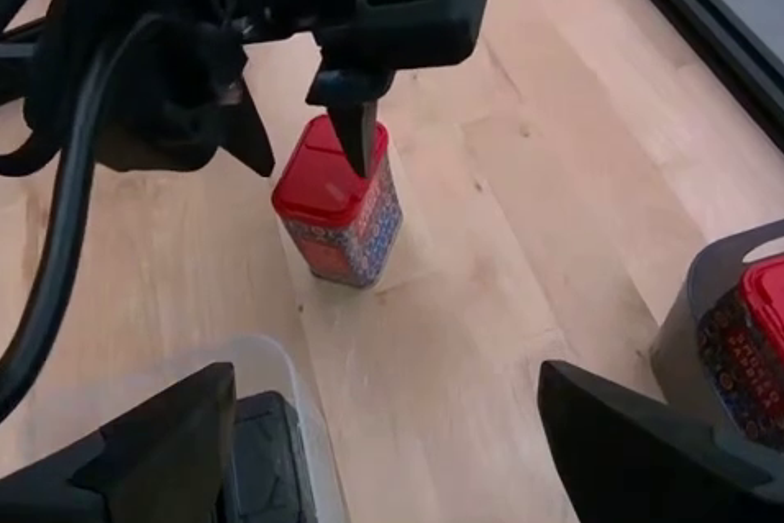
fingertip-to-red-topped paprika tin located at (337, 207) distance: 16.5 cm
